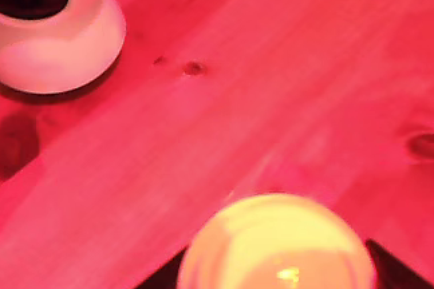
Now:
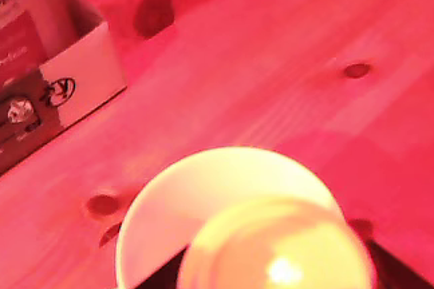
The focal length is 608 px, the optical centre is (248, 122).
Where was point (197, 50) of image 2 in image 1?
[68, 192]
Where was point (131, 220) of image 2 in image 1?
out of view
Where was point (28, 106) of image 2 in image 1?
out of view
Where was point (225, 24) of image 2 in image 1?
[103, 154]
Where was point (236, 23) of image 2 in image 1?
[116, 151]
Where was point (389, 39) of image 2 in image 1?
[292, 164]
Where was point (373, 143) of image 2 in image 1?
out of view
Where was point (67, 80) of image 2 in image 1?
out of view
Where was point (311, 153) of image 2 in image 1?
out of view
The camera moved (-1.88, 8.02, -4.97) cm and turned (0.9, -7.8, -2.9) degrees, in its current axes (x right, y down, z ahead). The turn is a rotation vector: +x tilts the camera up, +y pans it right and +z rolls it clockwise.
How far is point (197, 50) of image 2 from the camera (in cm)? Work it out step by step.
In image 1: (68, 192)
Lens distortion: small
Corrected for the turn = (68, 192) rotated by (-0.9, 7.8, 2.9) degrees = (151, 193)
Disparity in y = 193 - 50 = 143 px
Pixels from centre = 193 - 122 = 71 px
Depth = (focal length * move down - pixels from centre * move ahead) / disparity = (608 * 8.02 - 71 * (-4.97)) / 143 = (4876.16 - (-352.87)) / 143 = 5229.03 / 143 = 36.6 cm
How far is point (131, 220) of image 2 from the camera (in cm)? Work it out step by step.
In image 1: out of view, so can't triangulate
Estimated depth ≈ 21.4 cm
